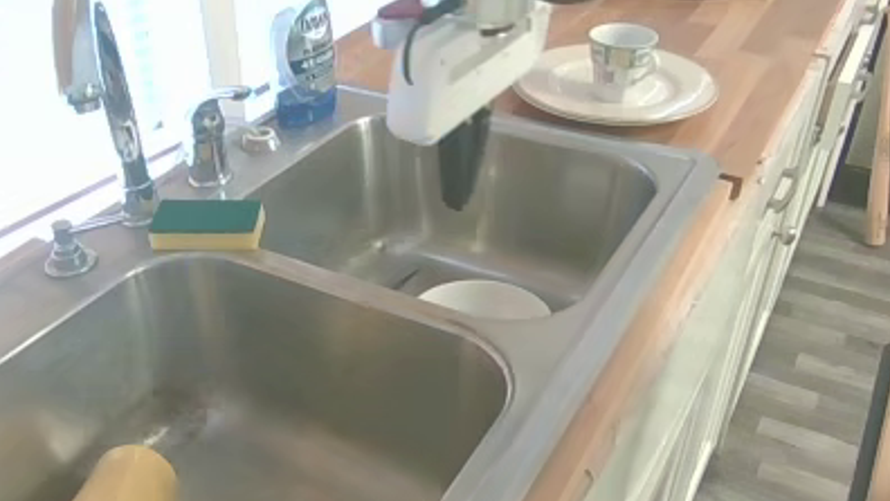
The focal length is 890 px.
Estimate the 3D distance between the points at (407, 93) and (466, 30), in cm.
6.5
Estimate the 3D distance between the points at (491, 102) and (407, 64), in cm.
14.2
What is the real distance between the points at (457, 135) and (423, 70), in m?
0.104
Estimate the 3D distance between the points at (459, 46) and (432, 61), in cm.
3.4
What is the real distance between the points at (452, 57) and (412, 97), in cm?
4.2
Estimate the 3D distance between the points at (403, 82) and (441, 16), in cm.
5.3
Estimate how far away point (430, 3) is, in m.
0.663
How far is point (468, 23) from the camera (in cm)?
65.3
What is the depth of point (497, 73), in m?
0.716
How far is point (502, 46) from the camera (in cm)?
71.2
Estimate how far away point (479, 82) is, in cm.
69.3
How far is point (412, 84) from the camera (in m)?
0.633
